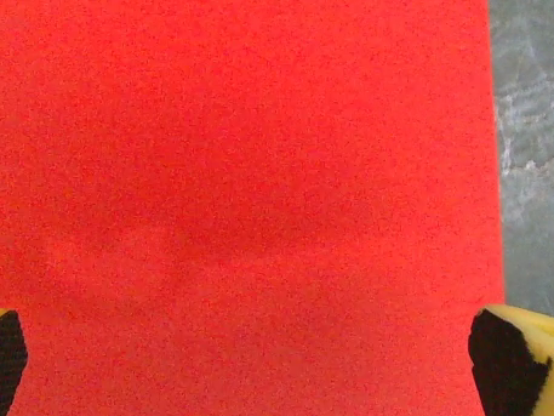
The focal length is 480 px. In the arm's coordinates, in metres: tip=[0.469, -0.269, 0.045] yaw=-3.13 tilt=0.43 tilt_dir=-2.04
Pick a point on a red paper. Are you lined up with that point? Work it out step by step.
Red paper: pixel (220, 180)
Going straight down, the gripper lands at: (216, 285)
Gap right in the image ≈ 0.001 m
Gap up in the image ≈ 0.026 m
Image right, in the arm's axes = (cos(yaw), sin(yaw)) = (cos(-3.13), sin(-3.13)) = (-1.000, -0.012)
Image up, in the arm's axes = (-sin(yaw), cos(yaw)) = (0.012, -1.000)
Move = gap right * image right + gap up * image up = 0.001 * (-1.000, -0.012) + 0.026 * (0.012, -1.000) = (-0.001, -0.026) m
Target = tip + move = (0.469, -0.269) + (-0.001, -0.026) = (0.468, -0.295) m
Distance to move = sqrt((-0.001)^2 + (-0.026)^2) = 0.026 m
Lined up (within 0.02 m)? 0.026 >= 0.02, so no
